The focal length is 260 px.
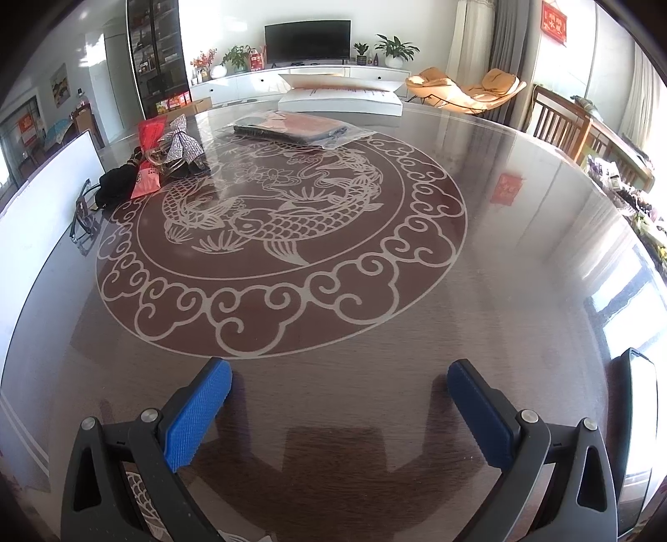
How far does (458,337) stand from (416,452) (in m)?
0.065

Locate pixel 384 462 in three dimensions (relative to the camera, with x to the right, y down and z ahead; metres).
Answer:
(0.020, 0.076, 0.091)

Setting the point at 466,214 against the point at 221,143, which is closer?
the point at 466,214

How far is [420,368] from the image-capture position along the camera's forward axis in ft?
0.384

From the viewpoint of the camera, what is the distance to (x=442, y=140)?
29.6 cm

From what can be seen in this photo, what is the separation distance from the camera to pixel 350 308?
0.450ft

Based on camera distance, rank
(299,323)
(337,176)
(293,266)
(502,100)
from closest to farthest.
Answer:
(299,323) < (293,266) < (337,176) < (502,100)

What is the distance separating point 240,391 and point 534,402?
15.7 cm

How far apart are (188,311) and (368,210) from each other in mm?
143

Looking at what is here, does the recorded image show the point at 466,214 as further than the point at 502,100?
No

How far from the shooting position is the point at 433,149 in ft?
0.891

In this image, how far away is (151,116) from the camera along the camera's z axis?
6.708ft

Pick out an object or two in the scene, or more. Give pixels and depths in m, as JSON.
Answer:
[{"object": "table", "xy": [521, 271], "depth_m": 0.156}]

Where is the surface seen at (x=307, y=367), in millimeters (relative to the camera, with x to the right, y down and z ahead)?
(-14, 39, 118)

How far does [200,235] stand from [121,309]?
83mm

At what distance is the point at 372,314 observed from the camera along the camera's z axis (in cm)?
13.5

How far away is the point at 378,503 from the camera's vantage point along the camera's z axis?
0.079m

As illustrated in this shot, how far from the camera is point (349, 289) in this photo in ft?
0.474
